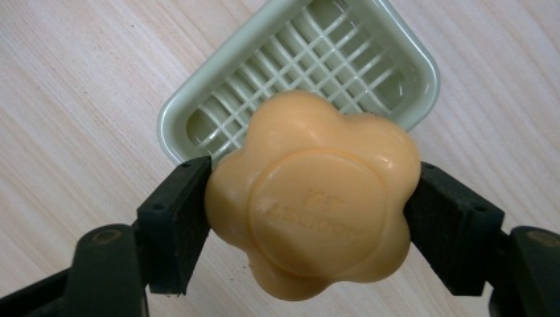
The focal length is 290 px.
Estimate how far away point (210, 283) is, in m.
0.19
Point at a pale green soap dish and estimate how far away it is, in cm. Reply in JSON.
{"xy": [337, 49], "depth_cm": 14.4}
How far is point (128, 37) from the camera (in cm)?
16.2
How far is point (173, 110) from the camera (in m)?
0.14
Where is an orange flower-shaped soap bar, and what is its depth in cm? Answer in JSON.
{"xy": [309, 190], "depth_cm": 7.3}
